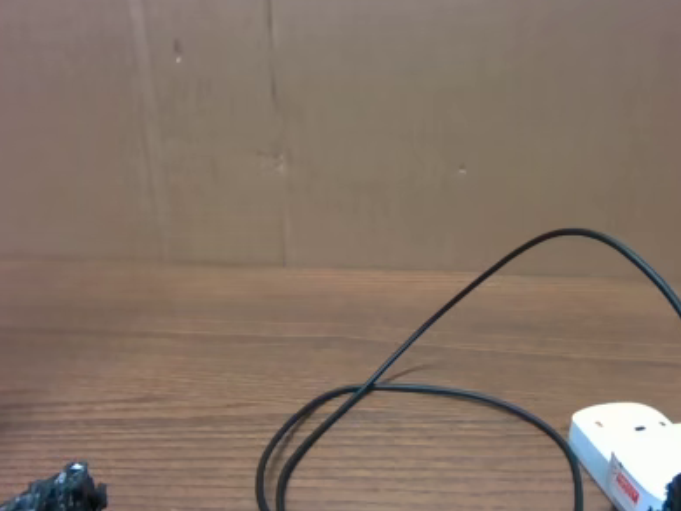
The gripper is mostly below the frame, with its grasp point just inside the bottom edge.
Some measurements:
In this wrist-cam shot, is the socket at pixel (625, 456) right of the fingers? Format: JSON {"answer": true}
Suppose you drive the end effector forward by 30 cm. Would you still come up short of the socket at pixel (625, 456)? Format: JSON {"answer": false}
